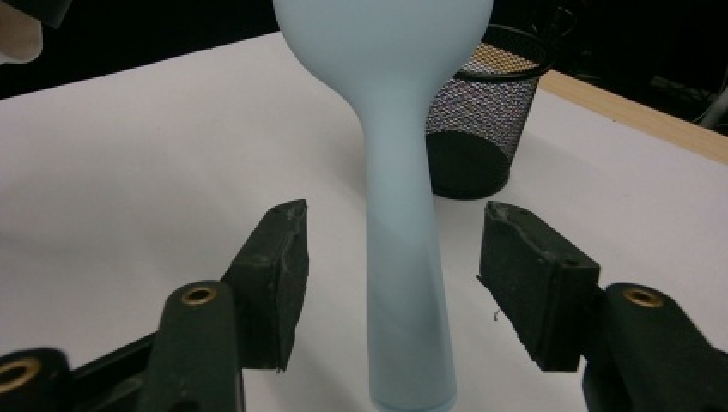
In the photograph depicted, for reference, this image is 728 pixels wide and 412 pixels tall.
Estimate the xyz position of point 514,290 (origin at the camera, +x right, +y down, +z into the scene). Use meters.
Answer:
(0.034, 0.019, 0.083)

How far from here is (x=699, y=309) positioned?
0.683 ft

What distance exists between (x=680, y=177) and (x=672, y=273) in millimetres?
108

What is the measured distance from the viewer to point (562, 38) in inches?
68.07

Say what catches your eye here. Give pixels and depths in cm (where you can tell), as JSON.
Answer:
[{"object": "mesh cup", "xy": [485, 112]}, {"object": "handle", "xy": [404, 284], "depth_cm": 12.3}]

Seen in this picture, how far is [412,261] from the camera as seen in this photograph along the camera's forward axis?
0.12 m

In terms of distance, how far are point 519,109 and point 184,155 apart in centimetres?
26.5

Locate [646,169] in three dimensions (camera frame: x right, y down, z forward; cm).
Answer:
(22.8, -2.9, 29.9)

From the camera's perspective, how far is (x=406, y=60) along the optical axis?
11.7 centimetres

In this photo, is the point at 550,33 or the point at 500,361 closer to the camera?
the point at 500,361

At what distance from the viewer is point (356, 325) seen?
0.20 metres

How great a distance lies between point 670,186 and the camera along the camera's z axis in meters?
0.28

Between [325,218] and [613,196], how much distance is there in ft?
0.70

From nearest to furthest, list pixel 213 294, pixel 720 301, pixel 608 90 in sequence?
pixel 213 294 < pixel 720 301 < pixel 608 90

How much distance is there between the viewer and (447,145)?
0.815ft

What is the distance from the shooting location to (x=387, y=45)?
0.375ft

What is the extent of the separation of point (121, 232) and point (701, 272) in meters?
0.38

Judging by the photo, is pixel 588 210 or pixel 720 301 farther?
pixel 588 210
